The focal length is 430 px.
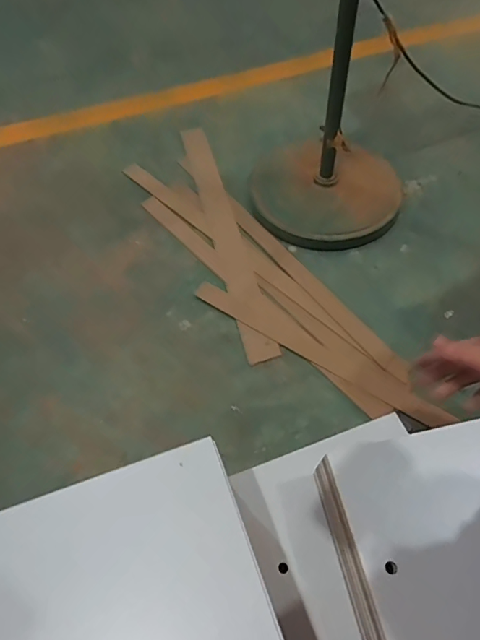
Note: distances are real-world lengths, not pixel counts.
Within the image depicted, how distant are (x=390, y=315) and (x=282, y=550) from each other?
0.68m

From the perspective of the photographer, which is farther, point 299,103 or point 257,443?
point 299,103

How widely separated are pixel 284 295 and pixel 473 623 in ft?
2.41

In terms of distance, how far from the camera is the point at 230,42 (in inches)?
78.15

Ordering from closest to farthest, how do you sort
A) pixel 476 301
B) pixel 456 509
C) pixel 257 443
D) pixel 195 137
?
1. pixel 456 509
2. pixel 257 443
3. pixel 476 301
4. pixel 195 137

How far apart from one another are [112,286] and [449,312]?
2.552 feet

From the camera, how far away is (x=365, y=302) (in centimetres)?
101.8

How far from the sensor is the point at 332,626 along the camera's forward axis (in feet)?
1.35

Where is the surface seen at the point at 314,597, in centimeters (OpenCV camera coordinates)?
(7.3, 27.3, 42.5)

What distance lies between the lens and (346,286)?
103.2 centimetres

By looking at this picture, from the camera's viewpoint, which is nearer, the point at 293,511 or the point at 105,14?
the point at 293,511

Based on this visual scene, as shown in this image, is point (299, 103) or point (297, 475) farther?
point (299, 103)

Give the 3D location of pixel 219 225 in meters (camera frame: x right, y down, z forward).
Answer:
(-0.054, -0.250, 1.136)

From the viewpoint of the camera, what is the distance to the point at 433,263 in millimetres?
1014

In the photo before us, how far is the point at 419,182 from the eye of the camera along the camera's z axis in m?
1.21

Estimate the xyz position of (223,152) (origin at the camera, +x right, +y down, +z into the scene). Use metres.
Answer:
(-0.050, -0.520, 1.339)

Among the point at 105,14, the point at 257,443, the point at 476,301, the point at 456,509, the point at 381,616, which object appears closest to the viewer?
the point at 381,616

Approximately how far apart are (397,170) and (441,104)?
0.28 metres

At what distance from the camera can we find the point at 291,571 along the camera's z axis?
1.443 feet

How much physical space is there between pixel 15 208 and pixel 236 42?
53.31 inches

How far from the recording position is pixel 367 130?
136.7 cm

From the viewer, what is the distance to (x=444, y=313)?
0.98 m

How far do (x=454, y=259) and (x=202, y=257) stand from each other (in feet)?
1.96
